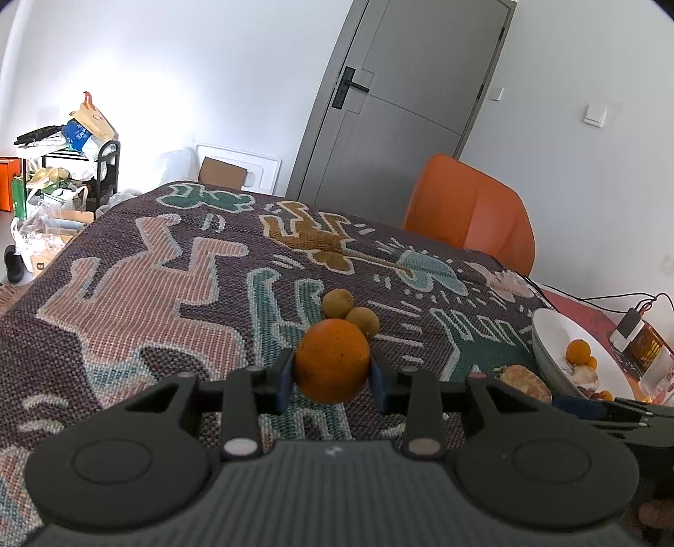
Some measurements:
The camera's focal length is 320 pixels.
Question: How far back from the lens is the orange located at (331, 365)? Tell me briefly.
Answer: About 12.1 centimeters.

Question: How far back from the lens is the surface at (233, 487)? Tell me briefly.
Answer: About 4.6 centimeters.

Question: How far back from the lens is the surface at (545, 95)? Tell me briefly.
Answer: About 100.6 centimeters.

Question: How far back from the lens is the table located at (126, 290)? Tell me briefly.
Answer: About 20.2 centimeters.

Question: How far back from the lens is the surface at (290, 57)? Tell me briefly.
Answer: About 125.3 centimeters.

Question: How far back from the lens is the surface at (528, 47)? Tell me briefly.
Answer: About 106.0 centimeters.

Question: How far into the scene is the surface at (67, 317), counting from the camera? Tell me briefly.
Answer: That's 15.5 centimeters.

